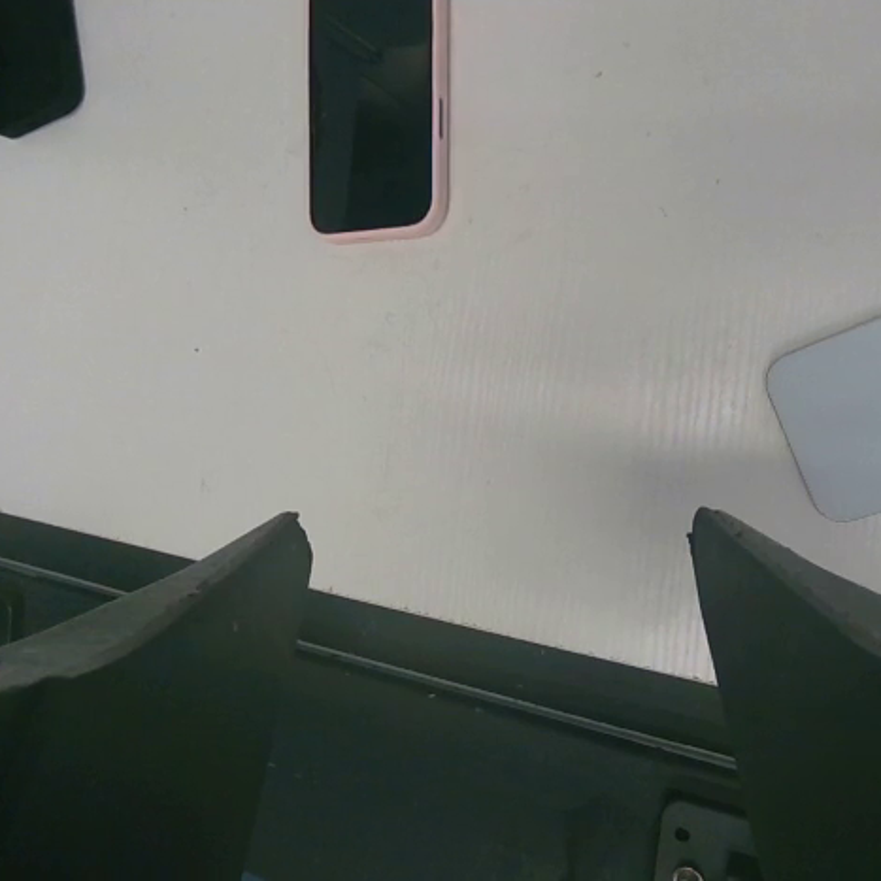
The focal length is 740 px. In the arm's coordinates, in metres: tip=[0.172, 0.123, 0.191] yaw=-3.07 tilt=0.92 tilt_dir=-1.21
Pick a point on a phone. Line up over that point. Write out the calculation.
Phone: at (380, 27)
Going straight down, the gripper lands at: (653, 471)
Gap right in the image ≈ -0.129 m
Gap up in the image ≈ 0.212 m
Image right, in the arm's axes = (cos(yaw), sin(yaw)) = (cos(-3.07), sin(-3.07)) = (-0.997, -0.072)
Image up, in the arm's axes = (-sin(yaw), cos(yaw)) = (0.072, -0.997)
Move = gap right * image right + gap up * image up = -0.129 * (-0.997, -0.072) + 0.212 * (0.072, -0.997) = (0.144, -0.202) m
New position = tip + move = (0.172, 0.123) + (0.144, -0.202) = (0.316, -0.079) m
Distance to move = sqrt(0.144^2 + (-0.202)^2) = 0.248 m
Lined up to begin with (within 0.02 m)? 0.248 >= 0.02, so no
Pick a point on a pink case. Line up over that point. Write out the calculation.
Pink case: at (434, 219)
Going straight down, the gripper lands at: (653, 471)
Gap right in the image ≈ -0.102 m
Gap up in the image ≈ 0.117 m
Image right, in the arm's axes = (cos(yaw), sin(yaw)) = (cos(-3.07), sin(-3.07)) = (-0.997, -0.072)
Image up, in the arm's axes = (-sin(yaw), cos(yaw)) = (0.072, -0.997)
Move = gap right * image right + gap up * image up = -0.102 * (-0.997, -0.072) + 0.117 * (0.072, -0.997) = (0.110, -0.109) m
New position = tip + move = (0.172, 0.123) + (0.110, -0.109) = (0.282, 0.014) m
Distance to move = sqrt(0.110^2 + (-0.109)^2) = 0.155 m
Lined up to begin with (within 0.02 m)? 0.155 >= 0.02, so no
